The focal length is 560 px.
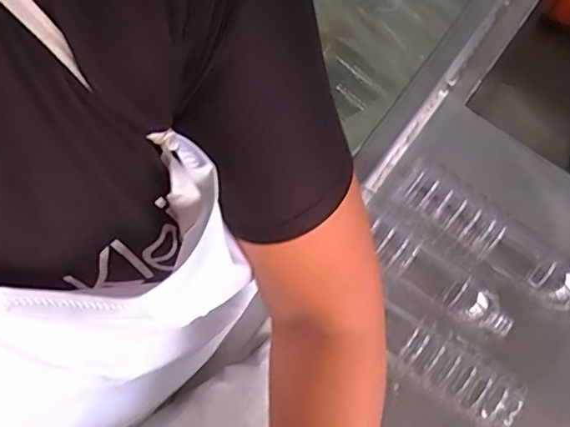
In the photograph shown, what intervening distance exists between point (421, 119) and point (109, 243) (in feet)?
1.31

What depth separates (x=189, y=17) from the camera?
20.4 cm

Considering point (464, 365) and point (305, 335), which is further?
point (464, 365)

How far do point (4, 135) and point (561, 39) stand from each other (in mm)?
1025

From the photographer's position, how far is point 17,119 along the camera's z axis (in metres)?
0.20

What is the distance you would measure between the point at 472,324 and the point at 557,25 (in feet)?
2.42

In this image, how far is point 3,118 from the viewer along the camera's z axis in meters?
0.20

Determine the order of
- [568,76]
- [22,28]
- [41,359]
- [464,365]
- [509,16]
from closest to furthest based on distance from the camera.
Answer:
[22,28]
[41,359]
[464,365]
[509,16]
[568,76]

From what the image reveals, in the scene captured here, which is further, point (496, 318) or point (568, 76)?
point (568, 76)

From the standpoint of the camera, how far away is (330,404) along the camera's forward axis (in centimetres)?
33.3

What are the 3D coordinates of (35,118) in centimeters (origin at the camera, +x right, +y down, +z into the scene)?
(-8.6, -3.3, 20.1)

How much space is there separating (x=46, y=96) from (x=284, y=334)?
0.687 feet

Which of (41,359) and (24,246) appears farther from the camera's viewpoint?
(41,359)

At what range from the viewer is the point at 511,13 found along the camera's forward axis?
61.1 centimetres

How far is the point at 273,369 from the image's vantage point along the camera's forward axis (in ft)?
1.20

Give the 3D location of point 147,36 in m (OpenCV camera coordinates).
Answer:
(-0.048, -0.062, 0.202)

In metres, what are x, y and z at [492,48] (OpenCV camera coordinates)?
(0.226, -0.180, 0.601)

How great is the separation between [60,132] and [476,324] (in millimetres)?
400

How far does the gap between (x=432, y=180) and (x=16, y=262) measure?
0.39 m

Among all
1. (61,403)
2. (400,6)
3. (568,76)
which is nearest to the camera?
(61,403)

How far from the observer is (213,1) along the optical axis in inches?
8.09

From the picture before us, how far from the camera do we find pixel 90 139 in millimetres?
213

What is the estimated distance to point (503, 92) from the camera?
1010 millimetres
